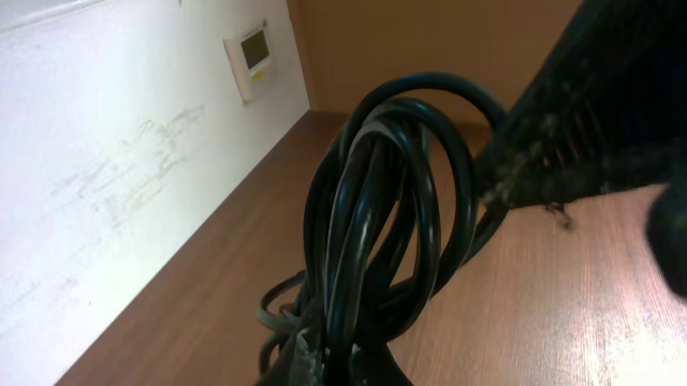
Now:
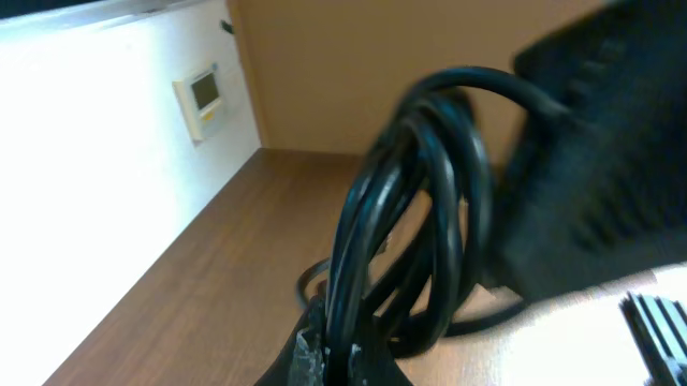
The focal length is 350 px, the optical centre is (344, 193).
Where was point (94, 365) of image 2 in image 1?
[151, 311]
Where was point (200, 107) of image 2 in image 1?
[250, 66]
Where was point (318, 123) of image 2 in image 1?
[368, 86]
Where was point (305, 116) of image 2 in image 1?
[355, 78]
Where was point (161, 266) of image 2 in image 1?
[210, 224]
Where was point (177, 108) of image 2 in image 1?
[227, 67]
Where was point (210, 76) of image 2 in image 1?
[260, 33]
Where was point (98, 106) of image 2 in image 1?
[151, 64]
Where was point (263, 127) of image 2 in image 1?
[312, 89]
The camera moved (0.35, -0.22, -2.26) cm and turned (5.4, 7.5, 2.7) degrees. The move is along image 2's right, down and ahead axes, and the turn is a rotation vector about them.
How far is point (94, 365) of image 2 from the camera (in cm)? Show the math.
In image 1: (151, 311)
Lens distortion: small
Without the rotation = (151, 311) rotated by (-5.4, -7.5, -2.7) degrees = (84, 373)
Shift in x = 84 - 94 = -10 px
Pixels from centre = 84 - 344 = -260 px
Depth = (focal length × move right - pixels from centre × move ahead) / shift = (350 × 0.35 - (-260) × (-2.26)) / (-10) = (122.5 - 587.6) / (-10) = -465.1 / (-10) = 46.5 cm
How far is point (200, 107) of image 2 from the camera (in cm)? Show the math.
In image 1: (250, 66)
Lens distortion: small
Without the rotation = (250, 66) rotated by (-5.4, -7.5, -2.7) degrees = (197, 103)
Shift in y = 103 - 107 = -4 px, too small to triangulate
Estimated depth ≈ 68.4 cm
